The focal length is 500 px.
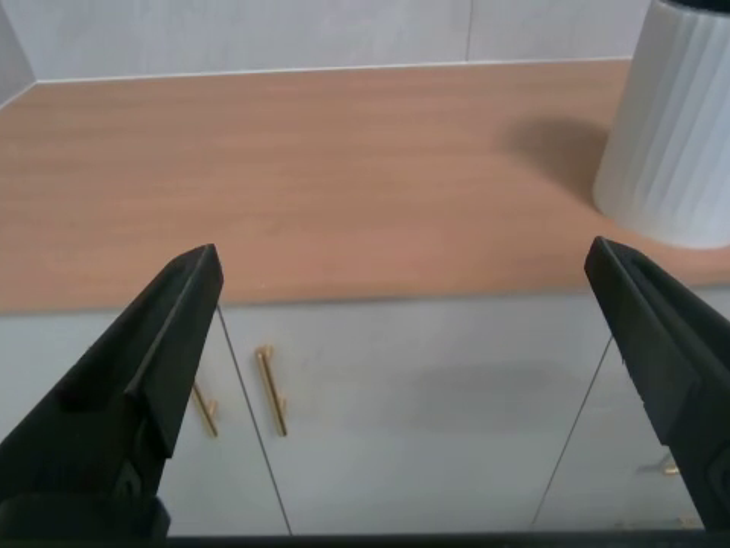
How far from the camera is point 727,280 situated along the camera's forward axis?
0.46 m

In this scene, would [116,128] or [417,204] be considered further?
[116,128]

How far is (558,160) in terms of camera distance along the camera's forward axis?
24.84 inches

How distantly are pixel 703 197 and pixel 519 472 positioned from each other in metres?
0.47

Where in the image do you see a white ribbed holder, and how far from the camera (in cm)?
[714, 130], 40.5 cm

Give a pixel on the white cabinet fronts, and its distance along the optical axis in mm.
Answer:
[418,411], 607 mm

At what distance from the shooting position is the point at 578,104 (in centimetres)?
77.7

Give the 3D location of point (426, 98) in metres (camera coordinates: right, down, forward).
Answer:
(0.102, -0.291, 0.818)

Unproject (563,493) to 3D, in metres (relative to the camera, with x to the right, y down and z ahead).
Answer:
(0.328, 0.364, 0.802)

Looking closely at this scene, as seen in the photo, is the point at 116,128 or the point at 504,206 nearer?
the point at 504,206

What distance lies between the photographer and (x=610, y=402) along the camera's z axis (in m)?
0.61

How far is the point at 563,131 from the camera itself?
702mm

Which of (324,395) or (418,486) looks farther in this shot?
(418,486)

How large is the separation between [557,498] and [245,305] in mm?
657

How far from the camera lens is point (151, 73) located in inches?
36.28

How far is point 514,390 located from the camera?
58.3 cm

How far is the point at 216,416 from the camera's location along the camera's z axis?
60.4cm

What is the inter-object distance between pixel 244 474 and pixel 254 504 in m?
0.11

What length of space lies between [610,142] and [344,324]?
0.33 metres
